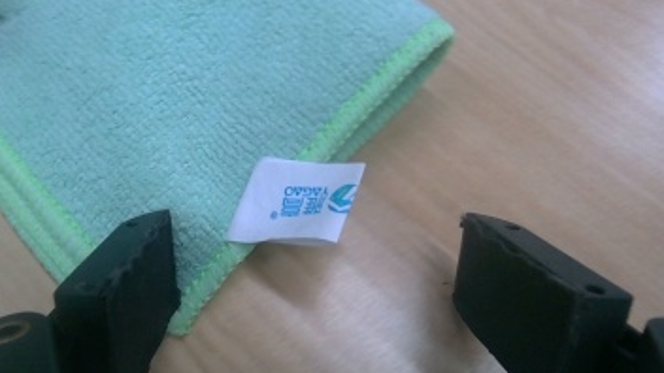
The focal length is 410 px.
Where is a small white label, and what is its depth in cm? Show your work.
Pixel: (298, 194)
Endpoints: (243, 199), (350, 206)
Apparent size = √((350 − 243)² + (206 − 199)²) = 107 px
True size ≈ 2.3 cm
Depth = focal length × true size / apparent size = 410 × 2.3 / 107 = 8.8 cm
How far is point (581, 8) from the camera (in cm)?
14.8
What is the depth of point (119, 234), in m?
0.079
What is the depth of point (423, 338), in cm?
10.0
